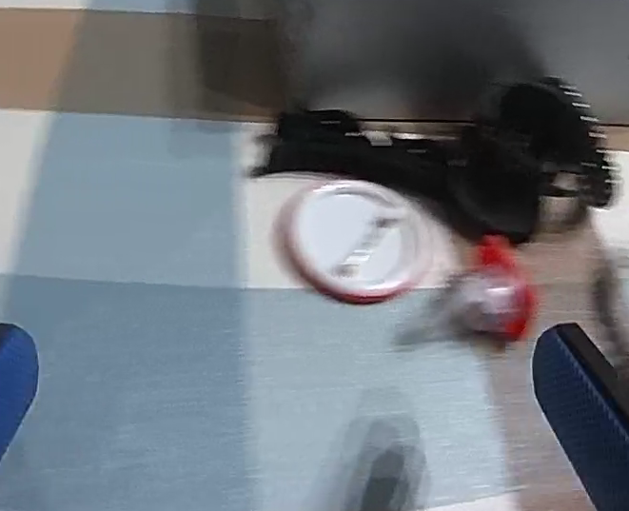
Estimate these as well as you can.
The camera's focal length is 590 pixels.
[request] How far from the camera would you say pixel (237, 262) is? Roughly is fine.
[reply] 161 mm
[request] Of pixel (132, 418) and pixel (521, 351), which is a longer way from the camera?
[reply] Pixel (521, 351)
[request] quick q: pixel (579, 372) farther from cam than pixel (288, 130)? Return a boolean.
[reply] False
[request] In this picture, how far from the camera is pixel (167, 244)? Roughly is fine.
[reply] 159 mm
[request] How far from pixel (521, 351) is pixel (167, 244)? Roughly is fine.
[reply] 106 mm
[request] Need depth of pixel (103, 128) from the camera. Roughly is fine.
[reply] 177 mm
